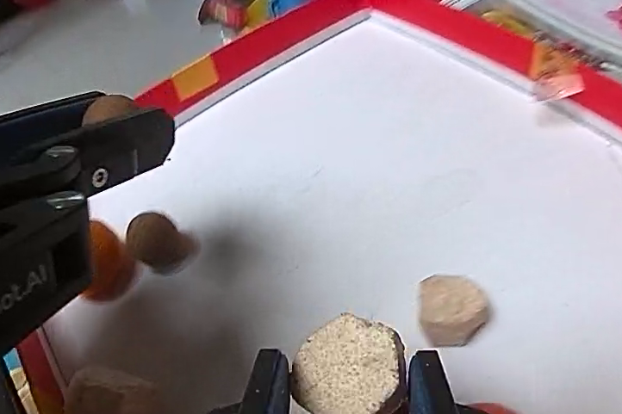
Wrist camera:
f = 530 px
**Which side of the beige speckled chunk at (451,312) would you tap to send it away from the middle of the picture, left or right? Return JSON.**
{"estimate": "left"}

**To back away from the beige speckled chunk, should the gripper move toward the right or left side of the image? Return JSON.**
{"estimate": "left"}

